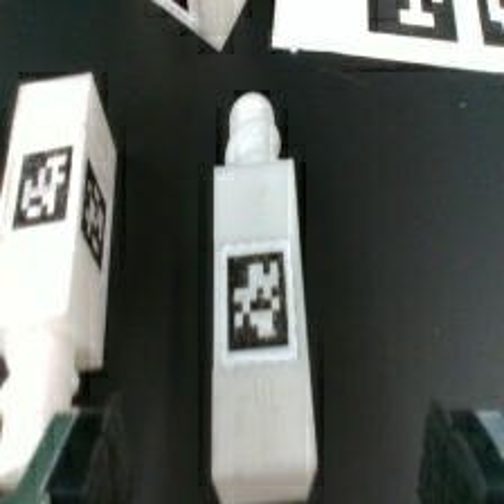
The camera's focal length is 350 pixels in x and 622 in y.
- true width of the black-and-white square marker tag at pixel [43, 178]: 20 millimetres.
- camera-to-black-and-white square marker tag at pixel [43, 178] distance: 136 millimetres.
